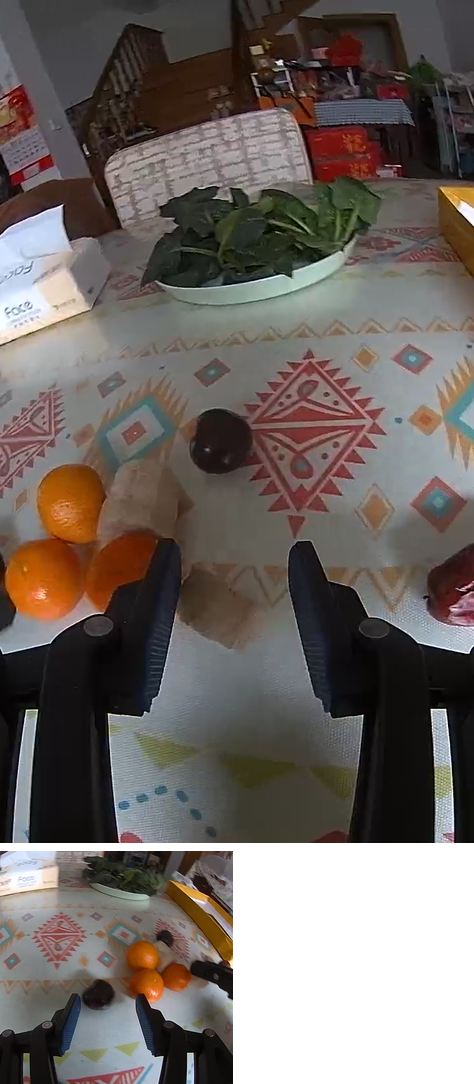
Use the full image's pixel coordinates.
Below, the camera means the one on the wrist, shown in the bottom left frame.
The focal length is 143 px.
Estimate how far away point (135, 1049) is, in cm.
10.8
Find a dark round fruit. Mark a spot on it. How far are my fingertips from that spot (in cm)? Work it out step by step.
Where the fingertips would meet: pixel (108, 997), depth ~ 13.1 cm
Dark round fruit: pixel (98, 997), depth ~ 11.4 cm
Forward = object depth - fingertip depth = 11.4 - 13.1 = -1.7 cm
Right of the fingertips ~ -0.9 cm
Down from the fingertips ~ -0.4 cm
Total distance = sqrt(forward**2 + right**2 + down**2) = sqrt((-1.7)**2 + (-0.9)**2 + (-0.4)**2) = 2.0 cm
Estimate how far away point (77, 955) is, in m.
0.164
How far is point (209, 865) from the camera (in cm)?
102.8
